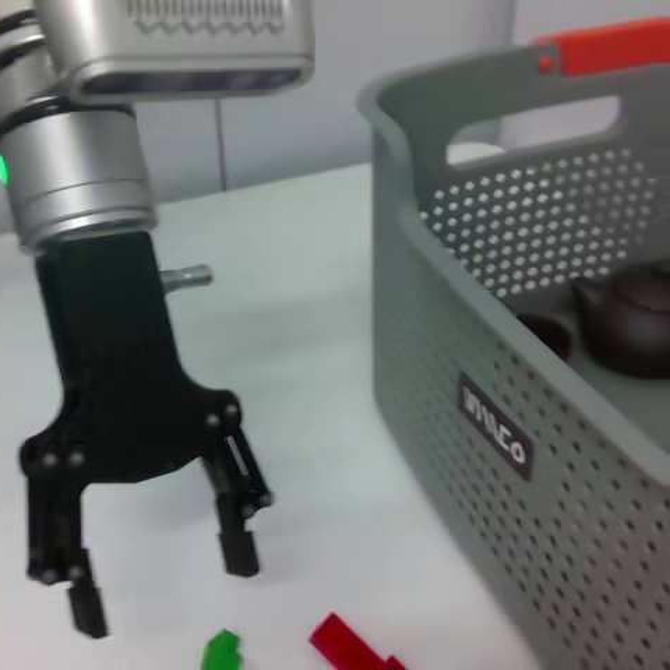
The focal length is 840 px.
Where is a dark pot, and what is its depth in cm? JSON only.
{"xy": [631, 320], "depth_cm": 50.7}
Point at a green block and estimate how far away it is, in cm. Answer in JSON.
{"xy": [222, 648], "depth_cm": 38.9}
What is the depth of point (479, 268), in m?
0.53
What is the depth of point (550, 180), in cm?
51.4
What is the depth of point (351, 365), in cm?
56.2
